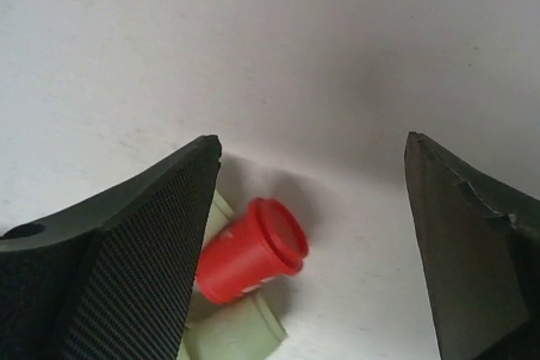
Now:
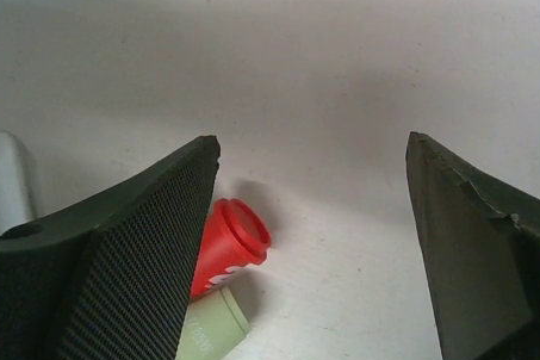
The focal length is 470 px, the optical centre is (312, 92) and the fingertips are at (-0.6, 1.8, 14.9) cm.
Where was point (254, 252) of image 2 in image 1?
[288, 261]
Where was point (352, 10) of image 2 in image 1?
out of view
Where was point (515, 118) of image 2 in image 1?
out of view
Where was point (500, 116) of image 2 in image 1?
out of view
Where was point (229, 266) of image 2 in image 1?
[263, 277]
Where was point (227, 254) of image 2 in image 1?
[259, 262]
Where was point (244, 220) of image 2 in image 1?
[280, 223]
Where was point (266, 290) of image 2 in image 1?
[300, 289]
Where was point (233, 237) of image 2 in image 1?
[266, 244]
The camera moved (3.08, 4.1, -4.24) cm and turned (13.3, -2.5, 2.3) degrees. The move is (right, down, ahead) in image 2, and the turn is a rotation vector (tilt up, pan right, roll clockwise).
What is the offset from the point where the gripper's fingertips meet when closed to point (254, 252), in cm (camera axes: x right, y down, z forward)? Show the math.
Same point in image 1: (288, 261)
Lens distortion: small
Corrected for the turn = (288, 261) rotated by (-13.3, 2.5, -2.3) degrees = (317, 398)
Parallax in y = 398 − 252 = 146 px
Pixels from centre = 398 − 92 = 306 px
Depth = (focal length × move down − pixels from centre × move ahead) / parallax = (470 × 4.1 − 306 × (-4.24)) / 146 = (1927 − (-1297.44)) / 146 = 3224.44 / 146 = 22.1 cm
Right of the camera = (x − centre x) × depth / focal length = (254 − 312) × 22.1 / 470 = -2.7 cm
Down from the camera = (y − centre y) × depth / focal length = (252 − 92) × 22.1 / 470 = 7.5 cm
Offset = (right, down, depth) − fingertips = (-2.7, 7.5, 22.1) − (-0.6, 1.8, 14.9) = (-2.1, 5.7, 7.2) cm
Between the fingers? no
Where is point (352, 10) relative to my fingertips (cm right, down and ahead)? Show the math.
Same point in image 1: out of view, so can't triangulate
Depth ≈ 28.3 cm
Right of the camera = (x − centre x) × depth / focal length = (352 − 312) × 28.3 / 470 = 2.4 cm
Down from the camera = (y − centre y) × depth / focal length = (10 − 92) × 28.3 / 470 = -4.9 cm
Offset = (right, down, depth) − fingertips = (2.4, -4.9, 28.3) − (-0.6, 1.8, 14.9) = (3.0, -6.7, 13.4) cm
Between the fingers? no
